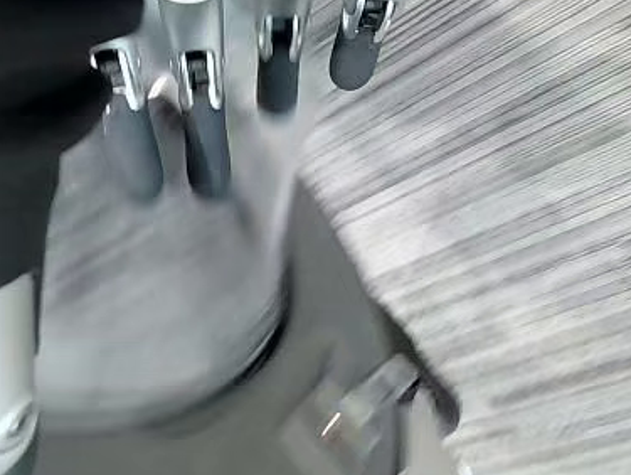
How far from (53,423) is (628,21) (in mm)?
589

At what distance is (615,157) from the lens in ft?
1.86

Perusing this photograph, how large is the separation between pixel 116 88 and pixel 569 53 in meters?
0.53

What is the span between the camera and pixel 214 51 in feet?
0.41

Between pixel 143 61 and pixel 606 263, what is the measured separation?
0.57 m

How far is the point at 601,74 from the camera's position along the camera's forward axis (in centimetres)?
54.9

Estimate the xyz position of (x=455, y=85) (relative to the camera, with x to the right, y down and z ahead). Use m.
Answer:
(0.142, -0.159, 0.577)

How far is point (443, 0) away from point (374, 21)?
46.6cm

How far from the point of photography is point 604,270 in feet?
1.96

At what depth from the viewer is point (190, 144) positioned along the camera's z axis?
130mm

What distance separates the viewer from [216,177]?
0.438ft

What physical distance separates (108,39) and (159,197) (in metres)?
0.09

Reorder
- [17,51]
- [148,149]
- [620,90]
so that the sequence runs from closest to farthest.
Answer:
1. [17,51]
2. [148,149]
3. [620,90]

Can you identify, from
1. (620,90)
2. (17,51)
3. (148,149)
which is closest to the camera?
(17,51)

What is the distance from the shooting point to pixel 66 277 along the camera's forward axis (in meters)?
0.15

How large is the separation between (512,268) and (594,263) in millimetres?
75

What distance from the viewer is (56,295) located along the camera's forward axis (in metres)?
0.14

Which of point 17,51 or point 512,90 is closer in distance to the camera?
point 17,51

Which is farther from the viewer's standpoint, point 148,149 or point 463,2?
point 463,2

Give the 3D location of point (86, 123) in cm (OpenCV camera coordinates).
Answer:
(-2.7, -1.3, 5.8)

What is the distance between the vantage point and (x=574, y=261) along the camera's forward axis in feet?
1.97

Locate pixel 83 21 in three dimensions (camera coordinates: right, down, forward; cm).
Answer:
(-2.4, -2.3, 5.2)

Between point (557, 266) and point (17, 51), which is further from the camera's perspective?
point (557, 266)
